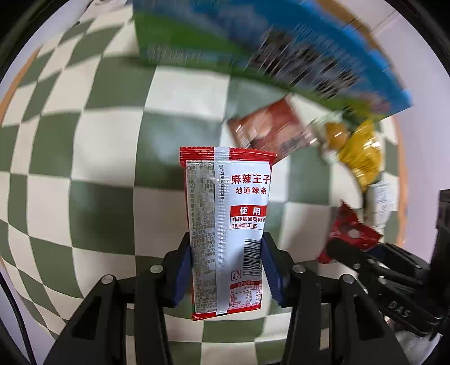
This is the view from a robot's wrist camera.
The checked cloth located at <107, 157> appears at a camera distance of 156 millimetres.
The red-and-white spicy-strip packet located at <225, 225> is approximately 48 millimetres in width.
